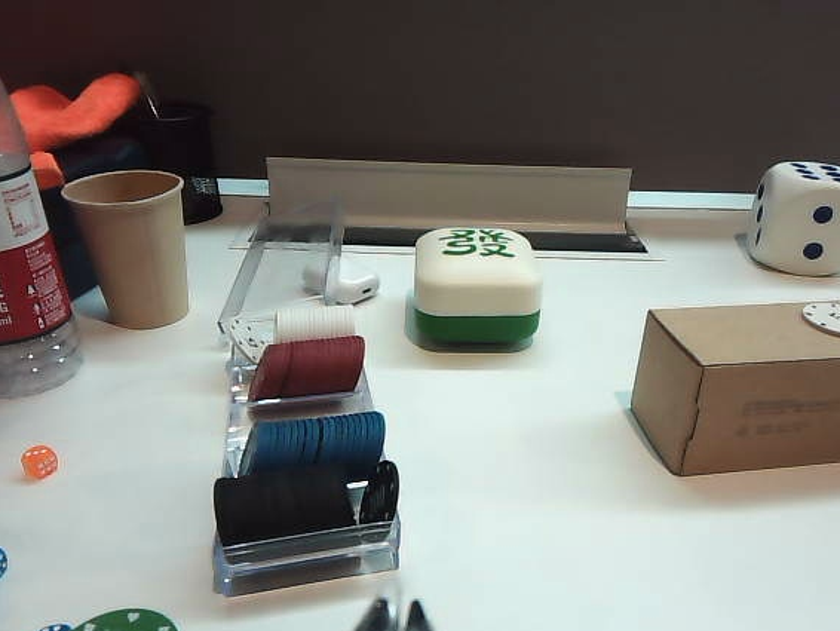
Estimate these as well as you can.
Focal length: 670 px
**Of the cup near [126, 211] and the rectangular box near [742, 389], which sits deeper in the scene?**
the cup

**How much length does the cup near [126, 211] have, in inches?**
approx. 4.2 inches

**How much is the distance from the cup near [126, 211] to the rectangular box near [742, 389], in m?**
approx. 0.372 meters

